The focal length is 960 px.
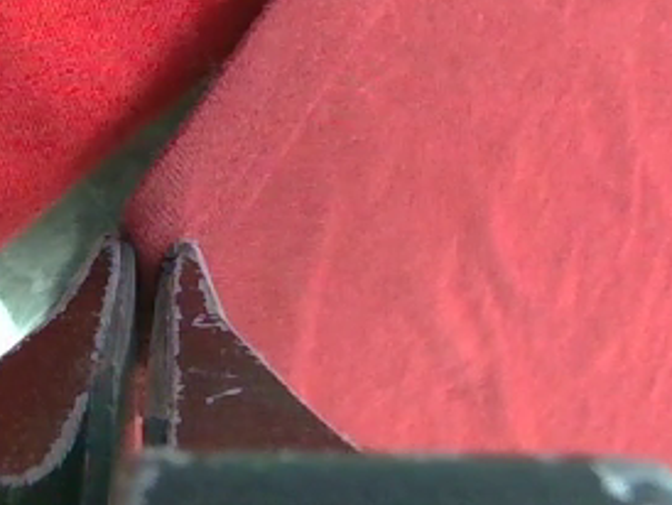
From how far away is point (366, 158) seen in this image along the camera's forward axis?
0.218 meters

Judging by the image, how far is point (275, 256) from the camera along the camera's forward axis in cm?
21.5

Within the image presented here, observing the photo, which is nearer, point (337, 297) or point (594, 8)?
point (337, 297)

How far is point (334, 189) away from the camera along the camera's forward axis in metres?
0.216

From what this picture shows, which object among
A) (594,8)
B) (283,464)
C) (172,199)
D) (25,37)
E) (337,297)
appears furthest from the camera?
(594,8)

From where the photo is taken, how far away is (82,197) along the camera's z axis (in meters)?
0.179

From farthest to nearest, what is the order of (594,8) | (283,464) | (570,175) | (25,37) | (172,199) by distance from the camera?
(570,175)
(594,8)
(172,199)
(25,37)
(283,464)

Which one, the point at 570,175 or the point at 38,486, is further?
the point at 570,175

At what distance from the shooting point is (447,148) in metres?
0.237

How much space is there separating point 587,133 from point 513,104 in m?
0.047

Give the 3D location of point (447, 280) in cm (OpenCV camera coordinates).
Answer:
(2.9, 0.7, 26.4)

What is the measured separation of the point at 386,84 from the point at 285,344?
0.065 metres

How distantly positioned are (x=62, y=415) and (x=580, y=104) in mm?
223

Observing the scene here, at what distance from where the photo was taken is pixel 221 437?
0.078 m

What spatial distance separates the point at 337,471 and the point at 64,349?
68 millimetres

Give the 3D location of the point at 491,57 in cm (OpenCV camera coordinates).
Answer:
(3.7, -4.7, 23.4)

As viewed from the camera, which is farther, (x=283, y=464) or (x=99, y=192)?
(x=99, y=192)

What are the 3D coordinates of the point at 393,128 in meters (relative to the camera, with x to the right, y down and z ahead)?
(0.013, -0.028, 0.219)

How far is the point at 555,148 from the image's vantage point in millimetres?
276

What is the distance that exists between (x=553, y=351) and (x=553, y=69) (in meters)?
0.114

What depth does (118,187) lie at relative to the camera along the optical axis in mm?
186

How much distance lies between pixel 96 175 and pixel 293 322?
69mm

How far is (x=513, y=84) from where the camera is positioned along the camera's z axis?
0.247 meters
